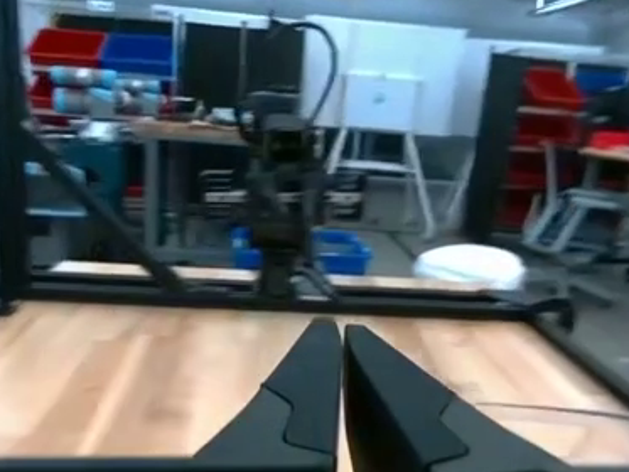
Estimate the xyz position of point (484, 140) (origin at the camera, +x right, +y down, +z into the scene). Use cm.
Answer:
(130.5, -73.0, 427.5)

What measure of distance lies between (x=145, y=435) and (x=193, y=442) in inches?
1.63

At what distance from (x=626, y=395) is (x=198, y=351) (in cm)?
46.7

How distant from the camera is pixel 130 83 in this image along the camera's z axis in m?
2.71

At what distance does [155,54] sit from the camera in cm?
361.6

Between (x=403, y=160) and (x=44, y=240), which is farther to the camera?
(x=403, y=160)

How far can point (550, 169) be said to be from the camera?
11.853ft

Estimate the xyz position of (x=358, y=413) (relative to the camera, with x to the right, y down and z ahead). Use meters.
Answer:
(0.007, 0.028, 0.085)

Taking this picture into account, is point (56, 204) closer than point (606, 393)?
No

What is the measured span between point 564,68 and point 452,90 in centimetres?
82.0

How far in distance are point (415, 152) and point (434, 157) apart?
0.612 ft

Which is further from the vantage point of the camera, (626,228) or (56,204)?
(626,228)

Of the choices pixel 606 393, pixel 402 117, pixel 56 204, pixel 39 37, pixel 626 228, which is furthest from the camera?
pixel 402 117

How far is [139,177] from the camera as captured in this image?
8.241 ft

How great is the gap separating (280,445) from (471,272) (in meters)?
1.90

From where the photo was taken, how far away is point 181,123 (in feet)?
7.81

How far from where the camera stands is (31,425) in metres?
0.45

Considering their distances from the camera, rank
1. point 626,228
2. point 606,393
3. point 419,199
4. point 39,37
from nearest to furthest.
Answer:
1. point 606,393
2. point 39,37
3. point 626,228
4. point 419,199

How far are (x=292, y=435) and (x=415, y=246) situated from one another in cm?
423.1

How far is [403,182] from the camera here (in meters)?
4.83

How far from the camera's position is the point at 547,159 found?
372.5 centimetres

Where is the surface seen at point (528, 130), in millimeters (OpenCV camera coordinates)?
(1594, -784, 4159)

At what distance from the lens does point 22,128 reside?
66.3cm
